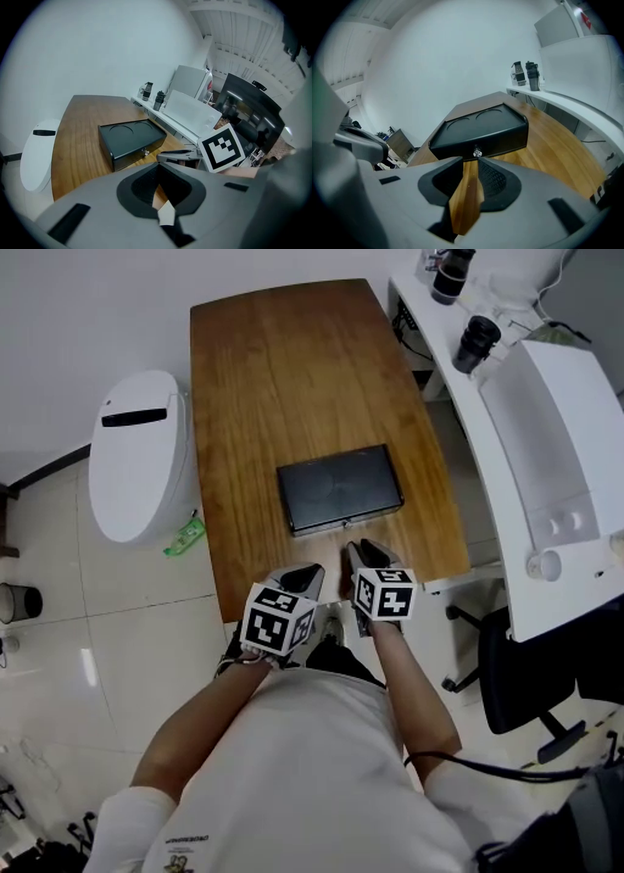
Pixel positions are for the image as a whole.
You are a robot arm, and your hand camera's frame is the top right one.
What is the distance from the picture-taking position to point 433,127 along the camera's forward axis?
47.66 inches

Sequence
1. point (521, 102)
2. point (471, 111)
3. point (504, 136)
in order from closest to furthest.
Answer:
point (504, 136)
point (521, 102)
point (471, 111)

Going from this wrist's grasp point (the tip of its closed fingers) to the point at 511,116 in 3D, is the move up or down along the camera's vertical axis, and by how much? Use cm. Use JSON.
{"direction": "up", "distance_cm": 6.8}

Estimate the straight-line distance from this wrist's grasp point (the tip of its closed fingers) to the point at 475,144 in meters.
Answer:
0.054

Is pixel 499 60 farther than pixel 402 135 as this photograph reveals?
No

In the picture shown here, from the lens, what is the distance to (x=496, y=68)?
684 mm

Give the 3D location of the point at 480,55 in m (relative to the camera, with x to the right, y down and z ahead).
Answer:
(0.130, -0.734, 0.636)

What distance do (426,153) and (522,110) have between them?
18.40 inches

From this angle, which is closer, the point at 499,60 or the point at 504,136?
the point at 504,136

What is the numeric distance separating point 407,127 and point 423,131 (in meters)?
0.452

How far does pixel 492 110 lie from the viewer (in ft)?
0.759

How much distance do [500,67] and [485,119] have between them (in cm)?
83.0

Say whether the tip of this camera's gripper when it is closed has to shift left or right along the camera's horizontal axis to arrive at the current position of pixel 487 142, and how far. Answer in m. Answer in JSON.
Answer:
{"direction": "right", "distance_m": 0.048}

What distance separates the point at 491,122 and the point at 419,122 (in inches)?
55.23

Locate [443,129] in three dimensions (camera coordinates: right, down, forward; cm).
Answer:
(-8.7, 2.3, 24.8)

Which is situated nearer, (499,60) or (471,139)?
(471,139)

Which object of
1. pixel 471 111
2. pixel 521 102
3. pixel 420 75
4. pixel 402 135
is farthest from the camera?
pixel 402 135

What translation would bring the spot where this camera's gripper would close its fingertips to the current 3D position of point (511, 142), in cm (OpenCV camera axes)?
(10.3, -0.9, 3.9)

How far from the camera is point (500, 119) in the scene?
0.563 feet

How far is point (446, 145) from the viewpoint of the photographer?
16.6 centimetres

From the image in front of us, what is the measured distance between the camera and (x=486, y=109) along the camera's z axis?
25.6 centimetres

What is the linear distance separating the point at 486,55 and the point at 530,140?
91.1 cm

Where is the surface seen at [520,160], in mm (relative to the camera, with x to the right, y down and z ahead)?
(115, 84, 131)

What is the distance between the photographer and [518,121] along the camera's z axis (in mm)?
139

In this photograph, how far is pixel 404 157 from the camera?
1445 millimetres

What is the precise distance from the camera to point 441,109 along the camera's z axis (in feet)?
3.365

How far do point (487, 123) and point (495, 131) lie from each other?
0.126 feet
